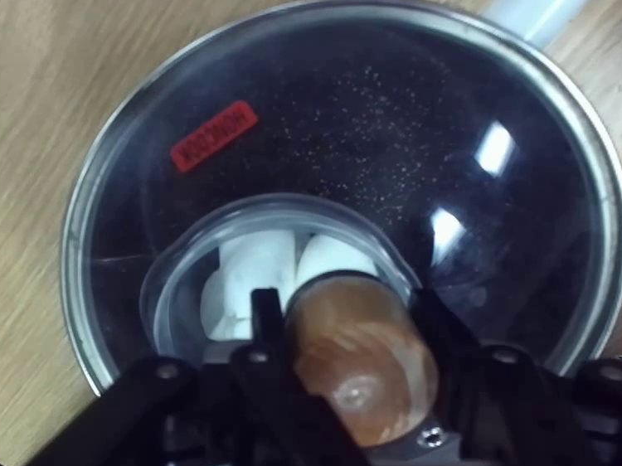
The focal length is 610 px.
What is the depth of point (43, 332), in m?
0.294
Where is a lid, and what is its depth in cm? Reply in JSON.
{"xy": [396, 114], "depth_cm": 17.0}
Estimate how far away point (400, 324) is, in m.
0.143
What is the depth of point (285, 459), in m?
0.089
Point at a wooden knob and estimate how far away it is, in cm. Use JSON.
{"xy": [362, 354], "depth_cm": 13.6}
